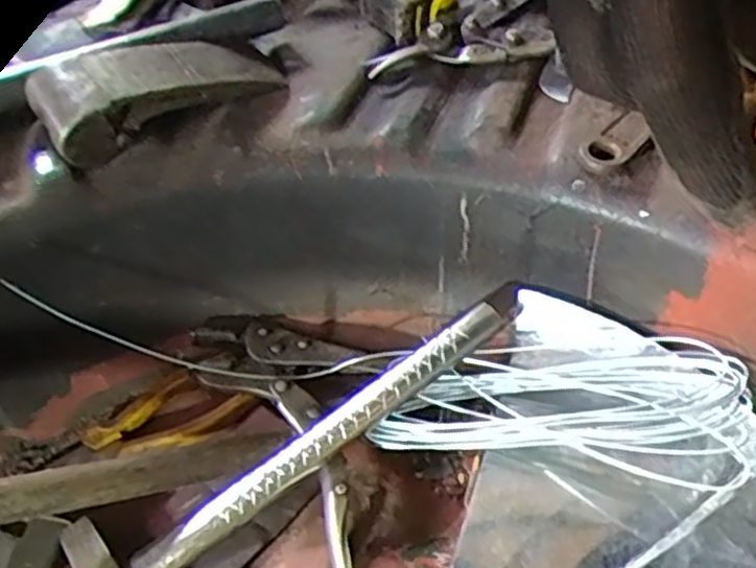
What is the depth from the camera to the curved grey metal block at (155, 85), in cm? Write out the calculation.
Edge pixels: (59, 156), (270, 65)
Physical span across the line of sight ≈ 15.0 cm
Span in pixels = sqrt((270 - 59)^2 + (156 - 65)^2) = 230 px
Focal length ≈ 790 px
Distance = focal length * physical span / span in pixels = 790 * 15.0 / 230 = 51.5 cm
